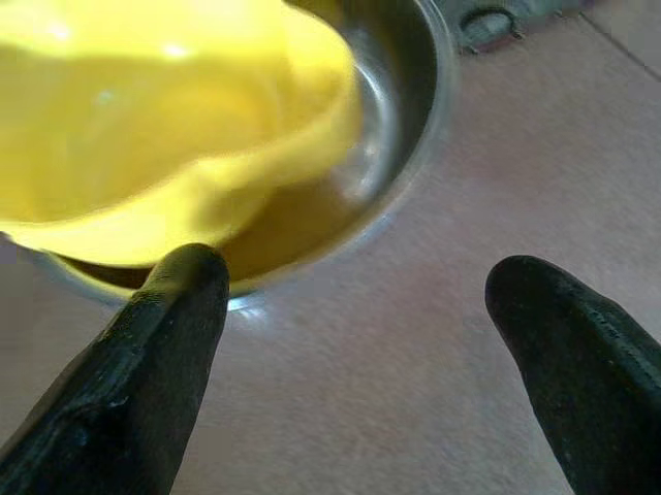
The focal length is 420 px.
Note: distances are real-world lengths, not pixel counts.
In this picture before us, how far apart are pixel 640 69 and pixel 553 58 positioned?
3.1 centimetres

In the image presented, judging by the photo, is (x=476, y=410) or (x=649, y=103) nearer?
(x=476, y=410)

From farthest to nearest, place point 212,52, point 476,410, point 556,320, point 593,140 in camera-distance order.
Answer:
1. point 212,52
2. point 593,140
3. point 476,410
4. point 556,320

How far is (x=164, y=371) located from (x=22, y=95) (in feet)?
0.490

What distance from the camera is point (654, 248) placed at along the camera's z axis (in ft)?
0.426

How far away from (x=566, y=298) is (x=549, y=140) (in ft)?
0.317

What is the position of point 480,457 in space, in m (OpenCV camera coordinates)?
(0.042, 0.060, 0.117)

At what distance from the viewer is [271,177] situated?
116 millimetres

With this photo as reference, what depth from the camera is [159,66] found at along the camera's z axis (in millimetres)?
175

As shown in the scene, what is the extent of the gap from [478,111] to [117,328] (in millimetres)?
146

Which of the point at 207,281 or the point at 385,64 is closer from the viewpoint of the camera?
the point at 207,281

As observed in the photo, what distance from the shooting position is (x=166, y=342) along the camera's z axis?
2.55 inches

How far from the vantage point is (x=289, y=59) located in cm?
14.7

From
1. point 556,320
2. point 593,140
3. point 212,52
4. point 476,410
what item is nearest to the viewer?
point 556,320

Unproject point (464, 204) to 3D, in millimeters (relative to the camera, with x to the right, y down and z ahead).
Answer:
(46, -15, 147)

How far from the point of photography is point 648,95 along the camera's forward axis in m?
0.151

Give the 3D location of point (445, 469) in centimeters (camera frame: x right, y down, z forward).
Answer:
(3.2, 6.4, 11.7)

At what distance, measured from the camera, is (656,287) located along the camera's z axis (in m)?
0.125

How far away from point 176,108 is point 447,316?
0.138 metres

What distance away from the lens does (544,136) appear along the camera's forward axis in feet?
0.498

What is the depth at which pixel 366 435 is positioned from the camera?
12.5 cm

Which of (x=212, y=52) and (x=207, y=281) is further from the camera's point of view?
(x=212, y=52)

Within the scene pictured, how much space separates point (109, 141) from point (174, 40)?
0.050 meters
